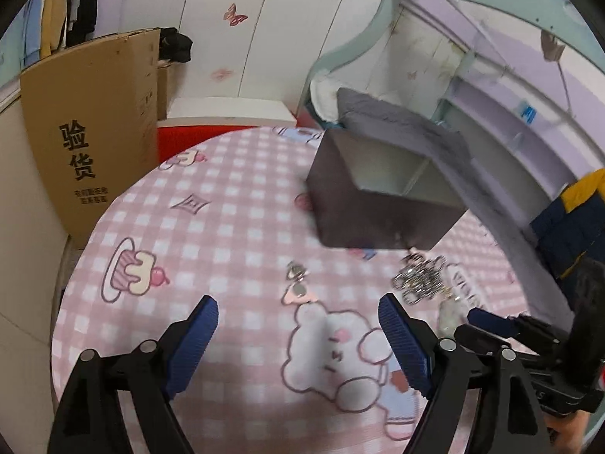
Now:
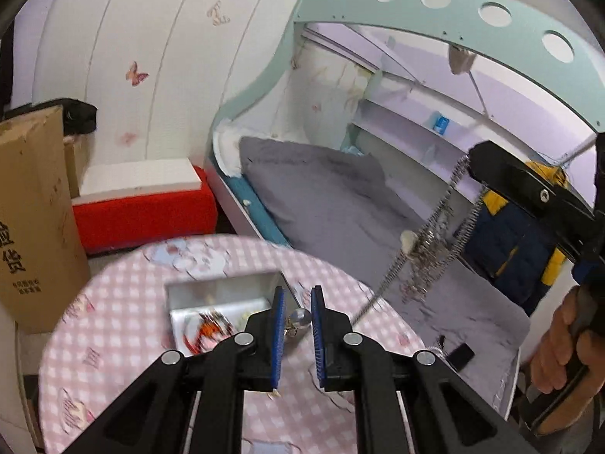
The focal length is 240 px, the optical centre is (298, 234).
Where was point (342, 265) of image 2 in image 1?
hidden
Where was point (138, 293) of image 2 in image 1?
[268, 156]
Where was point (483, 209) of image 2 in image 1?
[560, 205]
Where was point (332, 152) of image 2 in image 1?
[424, 120]
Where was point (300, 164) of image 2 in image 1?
[395, 123]
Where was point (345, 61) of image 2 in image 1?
[440, 36]
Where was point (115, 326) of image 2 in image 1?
[234, 178]
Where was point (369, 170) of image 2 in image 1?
[457, 145]
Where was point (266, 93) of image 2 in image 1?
[364, 52]
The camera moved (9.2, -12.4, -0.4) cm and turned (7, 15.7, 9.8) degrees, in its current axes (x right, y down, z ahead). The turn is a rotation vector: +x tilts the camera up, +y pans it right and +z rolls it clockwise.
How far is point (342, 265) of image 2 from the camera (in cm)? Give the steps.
Same point in image 1: hidden, so can't triangulate
Estimated depth ≈ 80.4 cm
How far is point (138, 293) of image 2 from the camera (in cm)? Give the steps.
Same point in image 1: (268, 156)
Lens distortion: too large to triangulate
Estimated depth ≈ 25.8 cm
